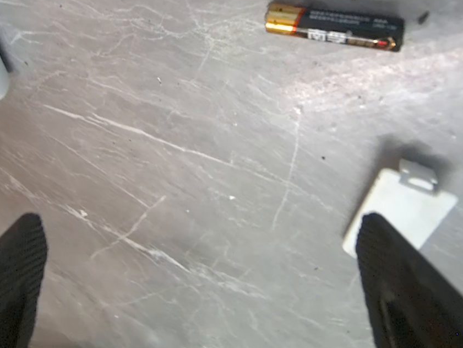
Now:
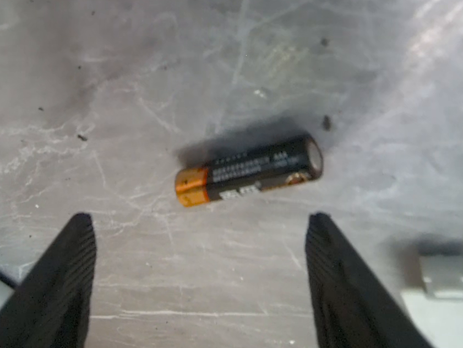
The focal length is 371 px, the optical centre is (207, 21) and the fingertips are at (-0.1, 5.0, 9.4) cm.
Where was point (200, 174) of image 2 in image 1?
[297, 9]
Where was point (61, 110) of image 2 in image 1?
out of view
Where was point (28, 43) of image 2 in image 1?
out of view
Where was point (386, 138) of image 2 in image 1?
[456, 51]
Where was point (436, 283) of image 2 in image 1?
[412, 174]
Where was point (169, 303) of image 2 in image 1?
[147, 123]
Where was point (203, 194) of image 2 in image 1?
[293, 24]
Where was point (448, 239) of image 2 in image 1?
[433, 152]
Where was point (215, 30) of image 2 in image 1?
out of view
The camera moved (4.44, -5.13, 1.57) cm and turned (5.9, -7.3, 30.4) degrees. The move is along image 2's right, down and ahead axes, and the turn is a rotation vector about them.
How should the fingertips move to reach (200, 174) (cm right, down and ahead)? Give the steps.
Match in image 1: (297, 9)
Lens distortion: small
Without the rotation = (297, 9) rotated by (-5.9, 7.3, -30.4) degrees = (337, -12)
Parallax in y = -12 − 174 = -186 px
Pixels from centre = -12 − 21 = -33 px
Depth = (focal length × move down − pixels from centre × move ahead) ÷ parallax = (371 × (-5.13) − (-33) × 1.57) ÷ (-186) = (-1903.23 − (-51.81)) ÷ (-186) = -1851.42 ÷ (-186) = 10.0 cm
Right of the camera ≈ -0.2 cm
Down from the camera ≈ 3.8 cm
Offset = (right, down, depth) − fingertips = (-0.2, 3.8, 10.0) − (-0.1, 5.0, 9.4) = (-0.1, -1.2, 0.6) cm
Would closing now pinch that exact spot? maybe
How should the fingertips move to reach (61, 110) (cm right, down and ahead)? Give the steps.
Match in image 1: out of view, so can't triangulate
Depth ≈ 11.8 cm
Right of the camera ≈ -4.6 cm
Down from the camera ≈ 2.6 cm
Offset = (right, down, depth) − fingertips = (-4.6, 2.6, 11.8) − (-0.1, 5.0, 9.4) = (-4.5, -2.4, 2.4) cm
Would closing now pinch that exact spot? no
